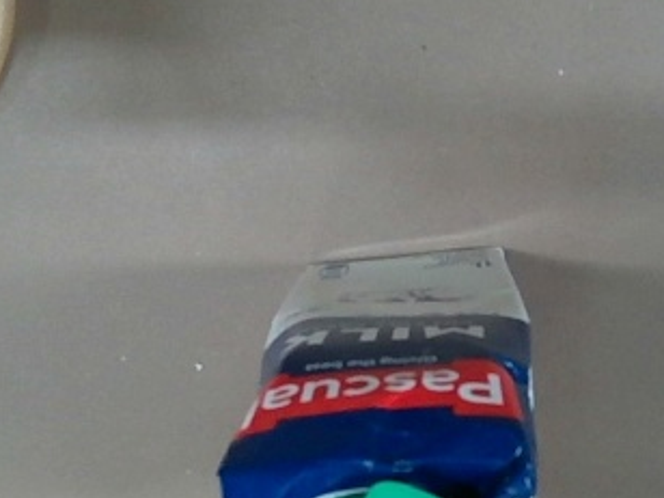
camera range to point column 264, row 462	141 mm.
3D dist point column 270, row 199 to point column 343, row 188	28 mm.
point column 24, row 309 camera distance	337 mm.
